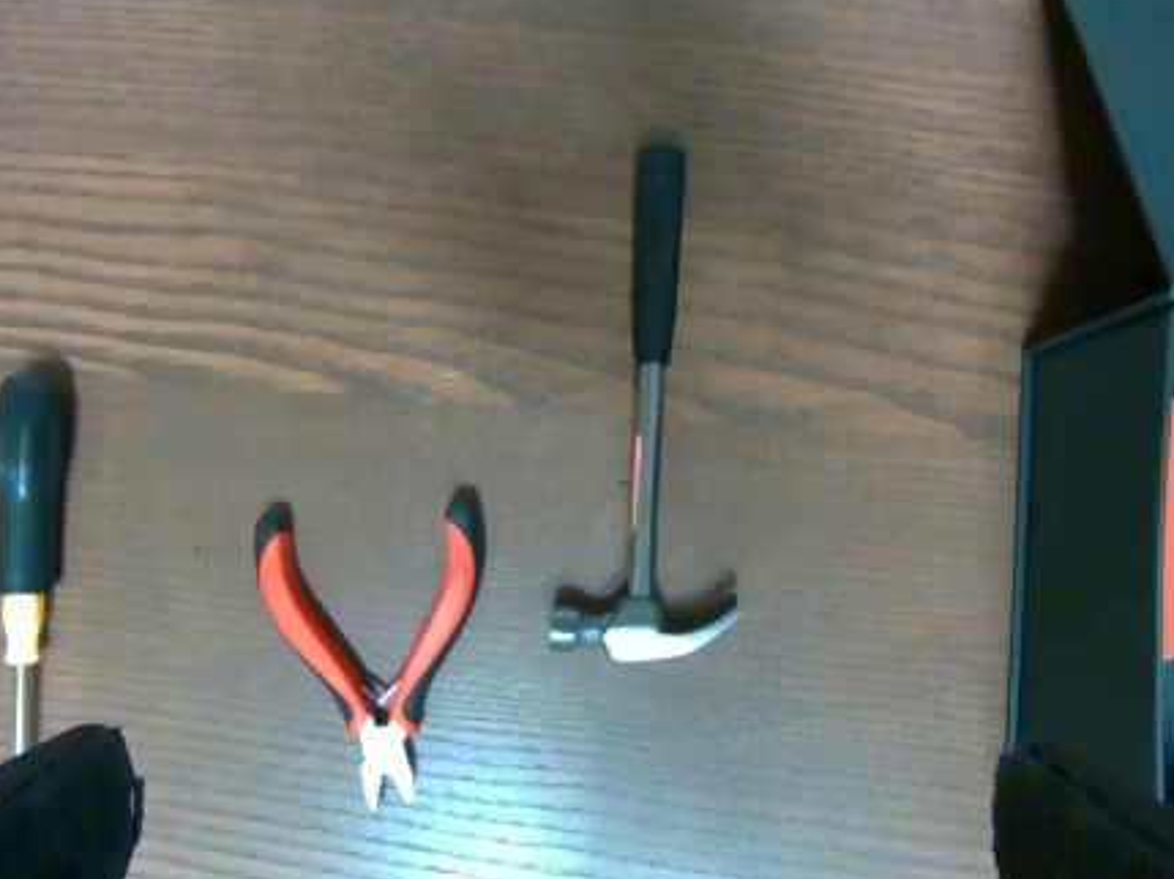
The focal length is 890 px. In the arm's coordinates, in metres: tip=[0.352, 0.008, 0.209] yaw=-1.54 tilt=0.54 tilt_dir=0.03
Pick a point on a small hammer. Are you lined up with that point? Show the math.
Small hammer: at (632, 629)
Where the gripper would land: (560, 619)
Offset right in the image ≈ 0.024 m
Offset up in the image ≈ -0.003 m
Image right, in the arm's axes = (cos(yaw), sin(yaw)) = (cos(-1.54), sin(-1.54)) = (0.031, -1.000)
Image up, in the arm's axes = (-sin(yaw), cos(yaw)) = (1.000, 0.031)
Move = offset right · image right + offset up · image up = 0.024 · (0.031, -1.000) + (-0.003) · (1.000, 0.031) = (-0.002, -0.024) m
New position = tip + move = (0.352, 0.008) + (-0.002, -0.024) = (0.350, -0.016) m
Distance to move = √((-0.002)² + (-0.024)²) = 0.024 m
Lined up (within 0.02 m)? 0.024 ≥ 0.02, so no
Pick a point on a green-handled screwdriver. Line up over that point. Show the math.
Green-handled screwdriver: at (31, 416)
Where the gripper would land: (560, 619)
Offset right in the image ≈ -0.182 m
Offset up in the image ≈ 0.067 m
Image right, in the arm's axes = (cos(yaw), sin(yaw)) = (cos(-1.54), sin(-1.54)) = (0.031, -1.000)
Image up, in the arm's axes = (-sin(yaw), cos(yaw)) = (1.000, 0.031)
Move = offset right · image right + offset up · image up = -0.182 · (0.031, -1.000) + 0.067 · (1.000, 0.031) = (0.061, 0.184) m
New position = tip + move = (0.352, 0.008) + (0.061, 0.184) = (0.413, 0.192) m
Distance to move = √(0.061² + 0.184²) = 0.194 m
Lined up before moving (within 0.02 m)? 0.194 ≥ 0.02, so no
